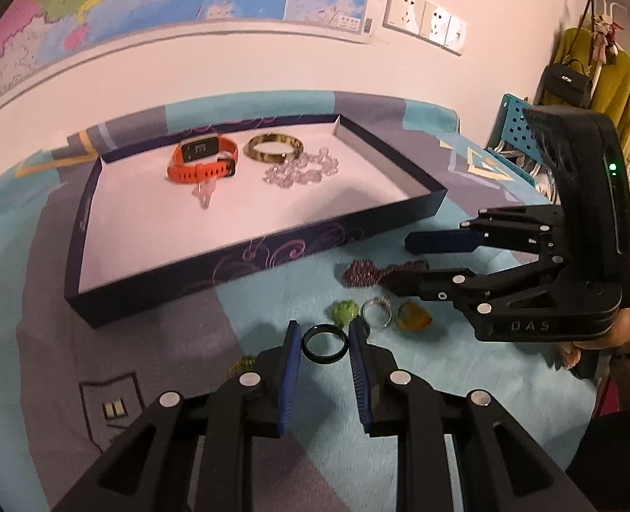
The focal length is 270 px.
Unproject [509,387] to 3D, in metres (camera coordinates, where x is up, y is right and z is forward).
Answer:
(-0.087, 0.128, 0.126)

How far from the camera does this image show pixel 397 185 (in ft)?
0.870

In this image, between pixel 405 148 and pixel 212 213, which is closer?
pixel 212 213

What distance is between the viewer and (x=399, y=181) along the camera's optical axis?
0.264 metres

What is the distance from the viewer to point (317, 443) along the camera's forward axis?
0.102m

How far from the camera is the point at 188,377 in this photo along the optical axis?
0.114m

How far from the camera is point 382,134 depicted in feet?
1.199

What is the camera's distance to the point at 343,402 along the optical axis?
4.66 inches

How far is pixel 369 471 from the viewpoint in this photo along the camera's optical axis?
0.094m

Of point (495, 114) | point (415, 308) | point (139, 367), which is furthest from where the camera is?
point (495, 114)

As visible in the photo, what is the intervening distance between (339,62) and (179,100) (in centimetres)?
25.0

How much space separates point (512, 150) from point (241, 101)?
0.865m

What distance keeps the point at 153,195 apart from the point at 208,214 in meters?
0.065

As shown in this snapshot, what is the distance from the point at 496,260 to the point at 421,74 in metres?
0.439

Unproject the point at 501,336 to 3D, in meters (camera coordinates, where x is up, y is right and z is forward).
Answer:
(-0.037, 0.086, 0.098)

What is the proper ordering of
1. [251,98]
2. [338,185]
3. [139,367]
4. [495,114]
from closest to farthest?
[139,367], [338,185], [251,98], [495,114]

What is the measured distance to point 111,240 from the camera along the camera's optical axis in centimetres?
16.2

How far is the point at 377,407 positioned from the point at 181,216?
18.7 cm

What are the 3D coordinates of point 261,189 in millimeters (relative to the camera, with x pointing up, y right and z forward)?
(58, -46, 225)

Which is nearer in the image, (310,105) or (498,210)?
(498,210)

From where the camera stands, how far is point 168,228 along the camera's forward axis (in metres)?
0.178

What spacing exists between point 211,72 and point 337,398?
378 mm

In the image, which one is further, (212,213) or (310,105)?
(310,105)
